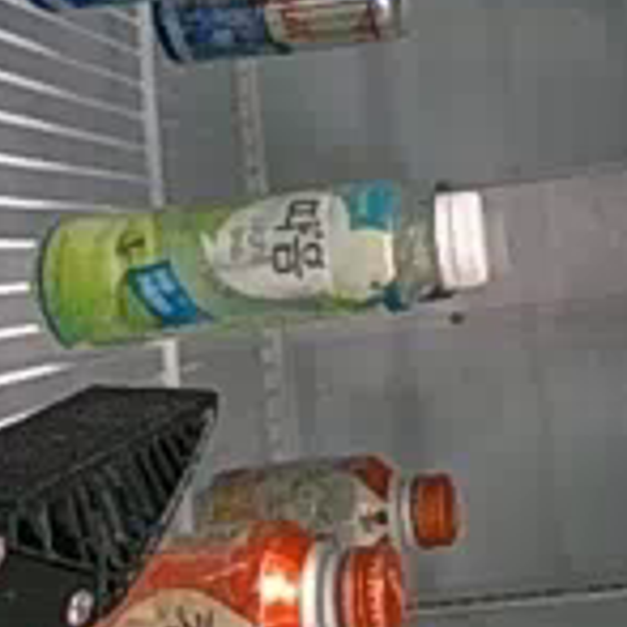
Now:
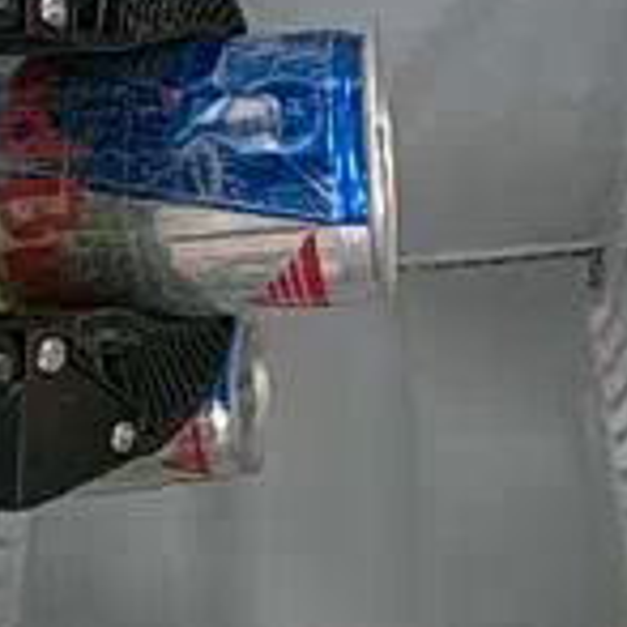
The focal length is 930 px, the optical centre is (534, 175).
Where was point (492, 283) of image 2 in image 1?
out of view
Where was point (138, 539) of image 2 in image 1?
[328, 92]
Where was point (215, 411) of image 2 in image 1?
out of view
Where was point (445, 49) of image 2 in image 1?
out of view
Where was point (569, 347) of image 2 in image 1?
out of view
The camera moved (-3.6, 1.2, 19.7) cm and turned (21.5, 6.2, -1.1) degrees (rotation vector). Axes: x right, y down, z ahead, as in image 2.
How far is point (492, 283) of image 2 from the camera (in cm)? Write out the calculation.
In image 1: out of view, so can't triangulate
Estimated depth ≈ 49.2 cm
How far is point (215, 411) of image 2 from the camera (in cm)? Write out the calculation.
In image 1: out of view, so can't triangulate
Estimated depth ≈ 28.8 cm
